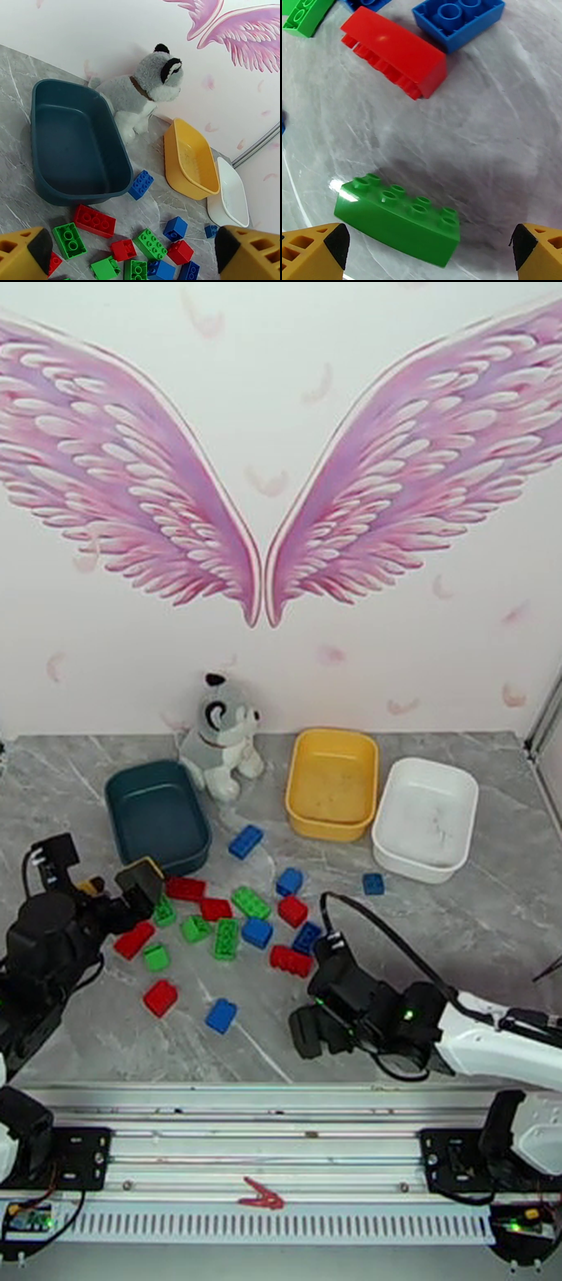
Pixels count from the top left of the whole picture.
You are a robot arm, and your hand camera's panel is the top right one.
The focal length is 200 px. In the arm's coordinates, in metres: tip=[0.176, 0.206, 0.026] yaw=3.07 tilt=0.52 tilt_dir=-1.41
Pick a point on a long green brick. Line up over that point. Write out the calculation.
Long green brick: pixel (397, 223)
Going straight down, the gripper lands at: (433, 238)
Error right in the image ~ -0.016 m
Error up in the image ~ 0.011 m
Image right, in the arm's axes = (cos(yaw), sin(yaw)) = (cos(3.07), sin(3.07)) = (-0.997, 0.072)
Image up, in the arm's axes = (-sin(yaw), cos(yaw)) = (-0.072, -0.997)
Move = error right * image right + error up * image up = -0.016 * (-0.997, 0.072) + 0.011 * (-0.072, -0.997) = (0.015, -0.012) m
New position = tip + move = (0.176, 0.206) + (0.015, -0.012) = (0.191, 0.194) m
Length of the move = sqrt(0.015**2 + (-0.012)**2) = 0.019 m
Lined up before the move (within 0.02 m)? 0.019 < 0.02, so yes
